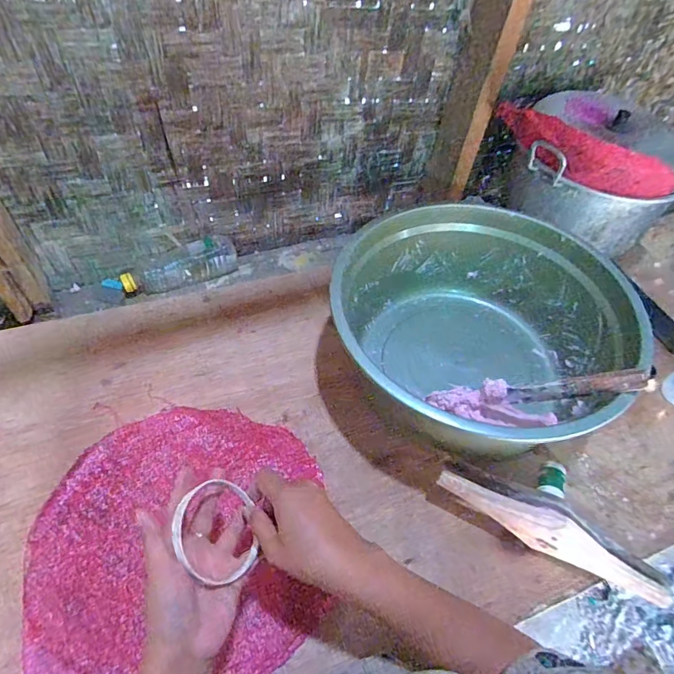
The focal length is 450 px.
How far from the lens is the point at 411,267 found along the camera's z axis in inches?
30.81

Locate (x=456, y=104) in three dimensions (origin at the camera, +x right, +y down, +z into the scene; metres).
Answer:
(0.228, -0.440, 0.863)

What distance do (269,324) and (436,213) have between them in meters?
0.339

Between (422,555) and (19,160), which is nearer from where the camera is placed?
(422,555)

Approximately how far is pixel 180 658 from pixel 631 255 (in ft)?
3.403

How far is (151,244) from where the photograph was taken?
90.5 centimetres

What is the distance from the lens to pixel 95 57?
65.9 cm

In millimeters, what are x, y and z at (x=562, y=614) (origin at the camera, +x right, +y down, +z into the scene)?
(693, 851, 1327)

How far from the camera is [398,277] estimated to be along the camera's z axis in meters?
0.781

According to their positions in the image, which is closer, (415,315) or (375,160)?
(415,315)

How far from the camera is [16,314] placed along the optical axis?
0.803 m

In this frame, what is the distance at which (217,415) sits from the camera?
0.643 metres

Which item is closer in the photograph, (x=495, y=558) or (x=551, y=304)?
(x=495, y=558)

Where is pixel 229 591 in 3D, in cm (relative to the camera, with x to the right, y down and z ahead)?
(-9.5, 22.4, 38.7)

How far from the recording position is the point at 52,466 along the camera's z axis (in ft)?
1.920

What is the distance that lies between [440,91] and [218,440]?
75.8cm

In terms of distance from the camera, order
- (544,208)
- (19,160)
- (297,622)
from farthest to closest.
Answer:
(544,208) → (19,160) → (297,622)

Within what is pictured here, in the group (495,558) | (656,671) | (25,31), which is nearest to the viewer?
(656,671)

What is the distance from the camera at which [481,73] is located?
78.8 cm

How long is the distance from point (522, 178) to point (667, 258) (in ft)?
3.681

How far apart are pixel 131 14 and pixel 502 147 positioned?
0.737 meters

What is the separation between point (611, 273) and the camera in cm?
63.7

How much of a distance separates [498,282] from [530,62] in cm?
45.2
